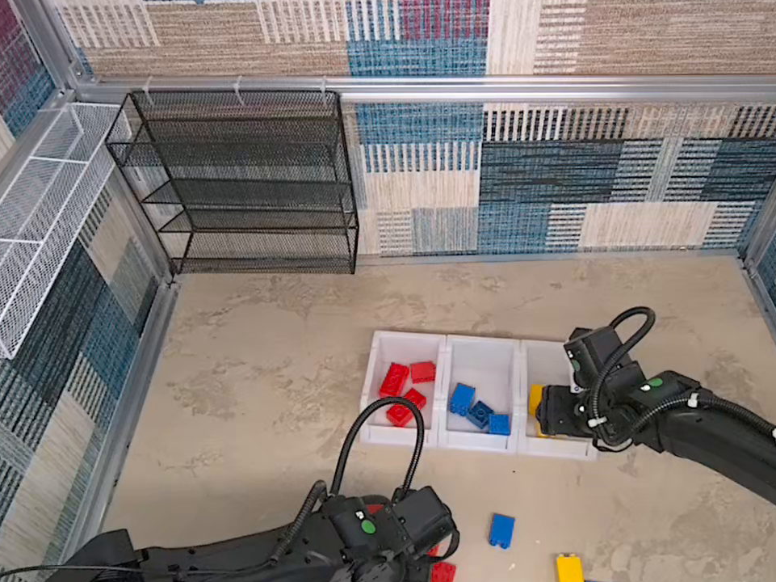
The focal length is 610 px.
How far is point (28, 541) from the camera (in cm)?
84.7
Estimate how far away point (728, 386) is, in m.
1.039
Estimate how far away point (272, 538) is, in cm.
53.5
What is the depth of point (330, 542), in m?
0.564
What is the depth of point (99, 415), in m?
1.031
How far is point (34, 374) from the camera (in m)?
0.863
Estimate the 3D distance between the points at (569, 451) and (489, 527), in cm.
16.5
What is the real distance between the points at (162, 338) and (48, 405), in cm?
26.8
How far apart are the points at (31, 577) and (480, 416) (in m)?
0.676
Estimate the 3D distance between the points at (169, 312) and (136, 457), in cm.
30.9
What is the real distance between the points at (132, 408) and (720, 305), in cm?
107.3
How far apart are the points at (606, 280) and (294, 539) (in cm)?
83.5
